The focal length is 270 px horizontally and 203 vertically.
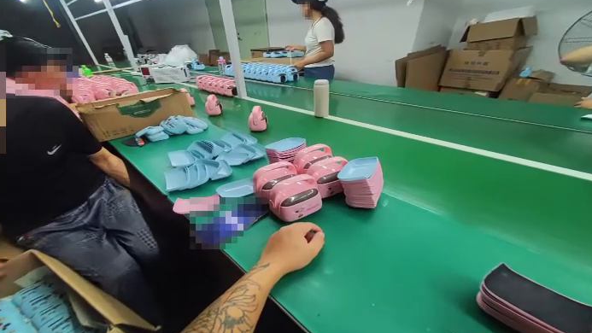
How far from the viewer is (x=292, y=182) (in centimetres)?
57.0

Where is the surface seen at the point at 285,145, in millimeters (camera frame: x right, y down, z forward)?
(-31, -76, 715)

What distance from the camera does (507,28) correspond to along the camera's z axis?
2.201m

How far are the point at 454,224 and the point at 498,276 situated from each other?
189 mm

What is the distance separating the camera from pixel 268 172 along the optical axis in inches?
23.41

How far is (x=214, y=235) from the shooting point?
544 millimetres

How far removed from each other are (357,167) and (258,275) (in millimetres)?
332

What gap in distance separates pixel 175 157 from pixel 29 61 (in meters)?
0.945

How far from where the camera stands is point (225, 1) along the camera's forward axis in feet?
3.914

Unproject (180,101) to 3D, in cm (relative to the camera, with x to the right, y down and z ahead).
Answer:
(-49.7, -36.6, 110.5)

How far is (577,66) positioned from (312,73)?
4.749ft

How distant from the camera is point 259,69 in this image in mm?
1894

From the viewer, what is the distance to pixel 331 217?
0.596m

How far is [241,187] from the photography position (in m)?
0.679

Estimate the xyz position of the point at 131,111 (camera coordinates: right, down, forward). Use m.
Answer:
(-0.641, -0.283, 0.998)

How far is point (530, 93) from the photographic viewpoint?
2.610 m

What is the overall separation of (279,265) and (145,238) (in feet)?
1.934

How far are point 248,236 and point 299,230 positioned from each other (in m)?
0.137

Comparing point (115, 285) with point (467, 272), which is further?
point (115, 285)
